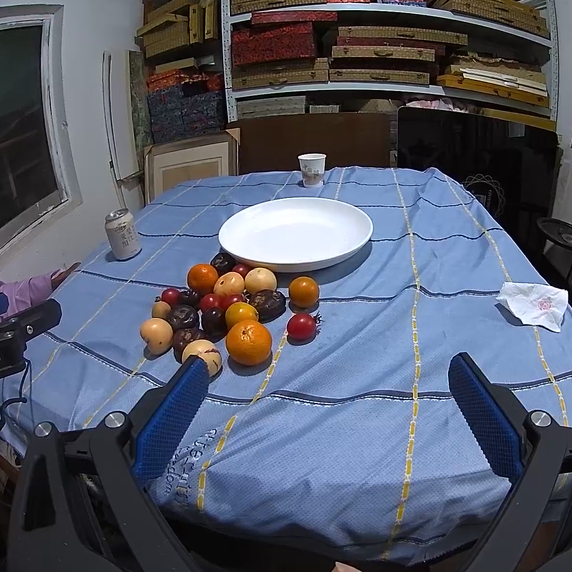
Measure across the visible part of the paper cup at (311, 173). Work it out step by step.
Actual span ≈ 8.9 cm
Edge pixels: (311, 153), (311, 187)
Span in pixels = 187 − 153 = 34 px
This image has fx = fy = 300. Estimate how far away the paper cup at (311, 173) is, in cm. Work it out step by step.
Distance = focal length × actual span / span in pixels = 300 × 8.9 / 34 = 78.5 cm
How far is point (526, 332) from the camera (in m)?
0.29
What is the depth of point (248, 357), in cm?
27.3
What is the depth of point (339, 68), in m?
1.30
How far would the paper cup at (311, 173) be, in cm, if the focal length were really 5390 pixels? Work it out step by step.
Distance = focal length × actual span / span in pixels = 5390 × 8.9 / 34 = 1410.9 cm
